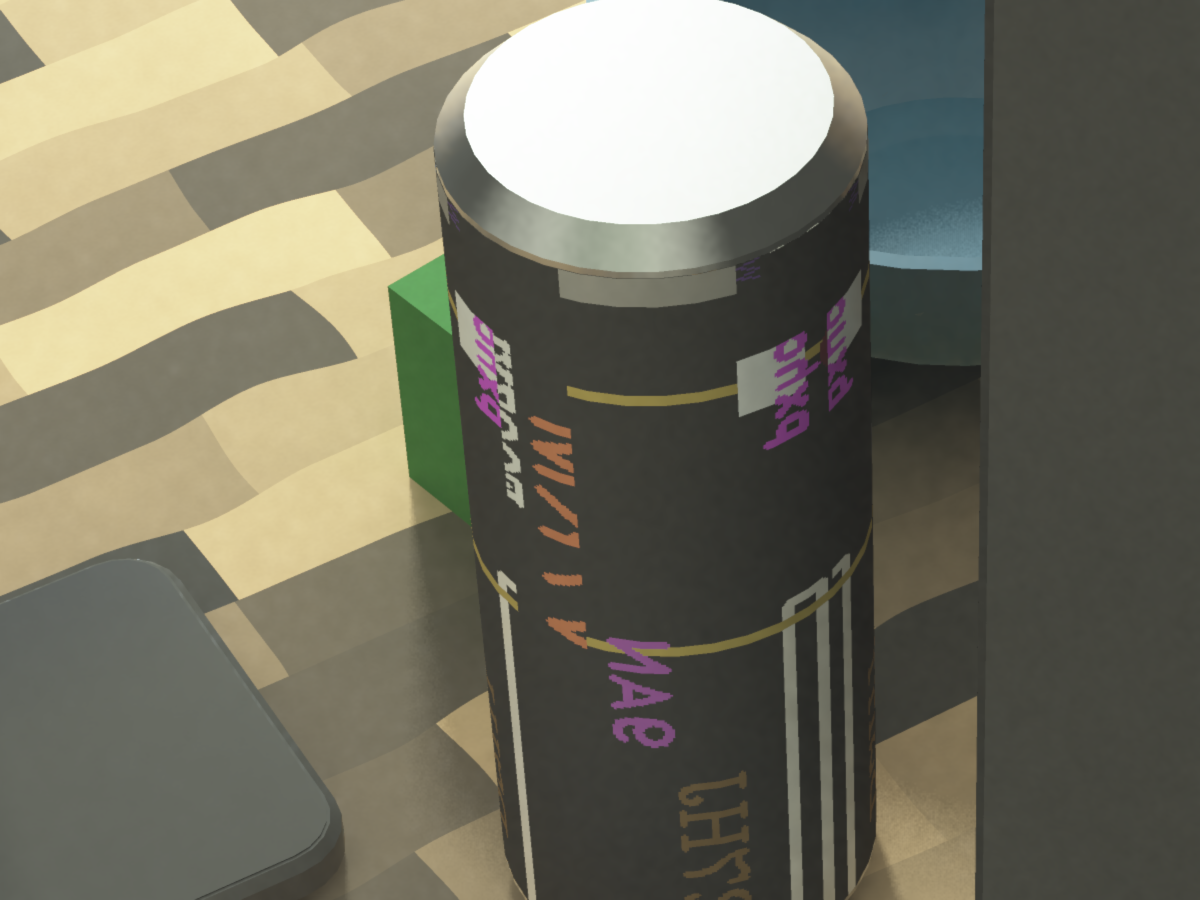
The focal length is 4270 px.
Question: How far away does the surface at x=557, y=309 sit from the point where this was shot, in centimeters?
Answer: 50.9 centimeters

Question: How far away does the surface at x=88, y=834 sit from the point where this was shot, in centimeters?
Answer: 60.6 centimeters

Question: How far away does the can at x=668, y=449 sit from the point where this was shot, in centimeters?
Answer: 52.1 centimeters

Question: How far away does the surface at x=529, y=689 sit from the point where this was shot, in centimeters?
Answer: 56.2 centimeters

Question: How far away does the surface at x=1080, y=873 sit from the point where this was shot, in centimeters?
Answer: 45.2 centimeters

Question: How far away does the surface at x=594, y=124 sit from the point where this was shot, in centimeters?
Answer: 51.7 centimeters

Question: How far is the surface at x=634, y=208 from where the picture was taken, in centimeters?
Answer: 50.4 centimeters

